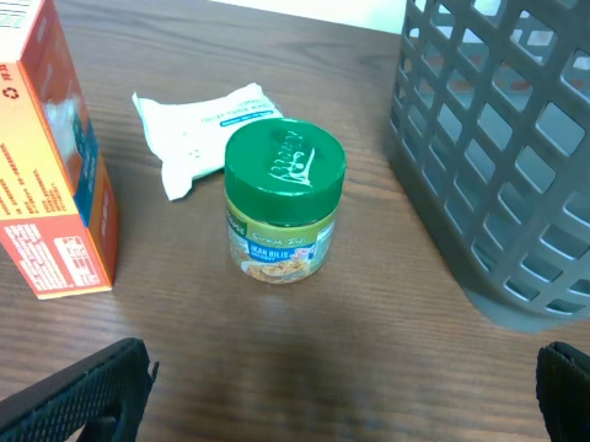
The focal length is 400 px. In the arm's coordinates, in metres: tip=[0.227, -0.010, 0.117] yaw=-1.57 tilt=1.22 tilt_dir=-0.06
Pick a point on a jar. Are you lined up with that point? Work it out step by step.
Jar: pixel (283, 195)
Spot straight below the gripper: below the image
Offset right in the image ≈ -0.022 m
Offset up in the image ≈ 0.103 m
Image right, in the arm's axes = (cos(yaw), sin(yaw)) = (cos(-1.57), sin(-1.57)) = (0.001, -1.000)
Image up, in the arm's axes = (-sin(yaw), cos(yaw)) = (1.000, 0.001)
Move = offset right · image right + offset up · image up = -0.022 · (0.001, -1.000) + 0.103 · (1.000, 0.001) = (0.103, 0.022) m
Goal = tip + move = (0.227, -0.010) + (0.103, 0.022) = (0.330, 0.012) m
Length of the move = √(0.103² + 0.022²) = 0.105 m
Lined up (within 0.02 m)? 0.105 ≥ 0.02, so no
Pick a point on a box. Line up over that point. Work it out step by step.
Box: pixel (32, 160)
Spot straight below the gripper: below the image
Offset right in the image ≈ -0.124 m
Offset up in the image ≈ 0.088 m
Image right, in the arm's axes = (cos(yaw), sin(yaw)) = (cos(-1.57), sin(-1.57)) = (0.001, -1.000)
Image up, in the arm's axes = (-sin(yaw), cos(yaw)) = (1.000, 0.001)
Move = offset right · image right + offset up · image up = -0.124 · (0.001, -1.000) + 0.088 · (1.000, 0.001) = (0.088, 0.124) m
Goal = tip + move = (0.227, -0.010) + (0.088, 0.124) = (0.315, 0.114) m
Length of the move = √(0.088² + 0.124²) = 0.152 m
Already lined up (within 0.02 m)? 0.152 ≥ 0.02, so no
